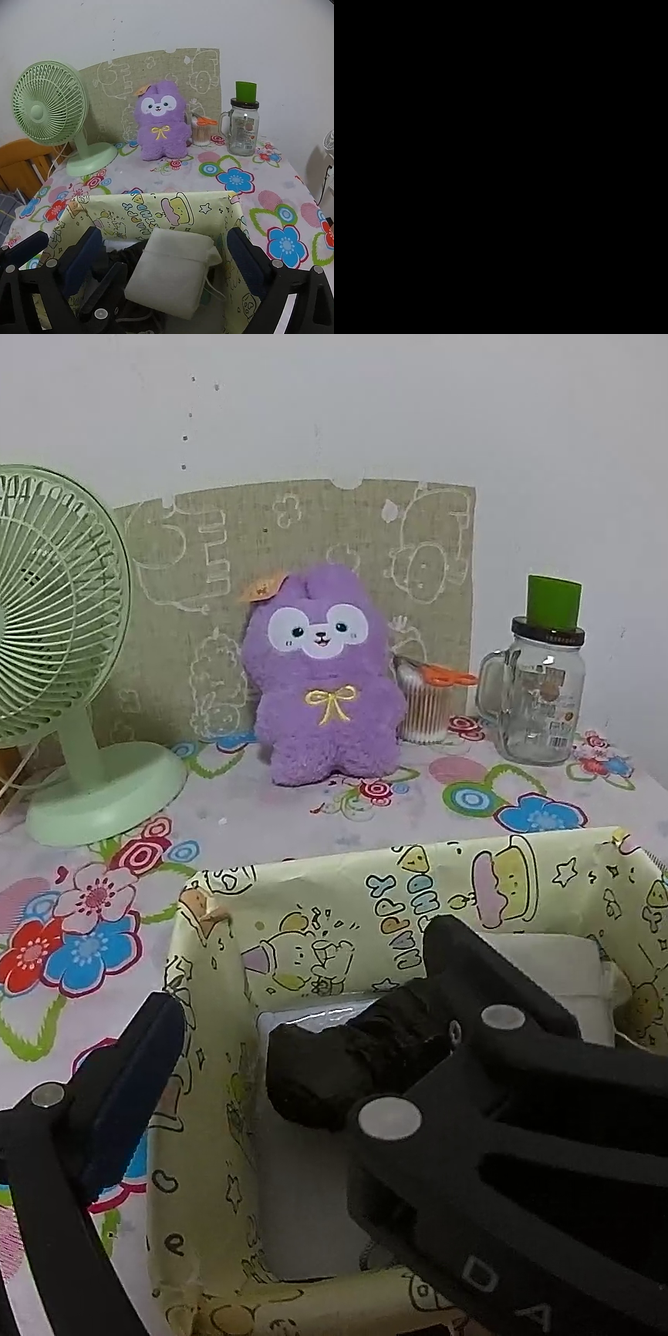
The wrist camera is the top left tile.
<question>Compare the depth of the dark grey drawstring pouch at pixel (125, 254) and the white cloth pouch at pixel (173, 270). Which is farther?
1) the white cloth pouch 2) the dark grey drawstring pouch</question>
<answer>2</answer>
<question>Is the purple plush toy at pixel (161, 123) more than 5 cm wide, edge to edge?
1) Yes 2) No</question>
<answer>1</answer>
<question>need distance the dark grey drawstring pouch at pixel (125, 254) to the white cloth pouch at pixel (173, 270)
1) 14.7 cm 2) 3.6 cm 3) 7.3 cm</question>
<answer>3</answer>
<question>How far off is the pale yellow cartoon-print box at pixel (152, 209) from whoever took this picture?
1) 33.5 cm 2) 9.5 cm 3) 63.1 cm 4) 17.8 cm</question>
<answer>4</answer>
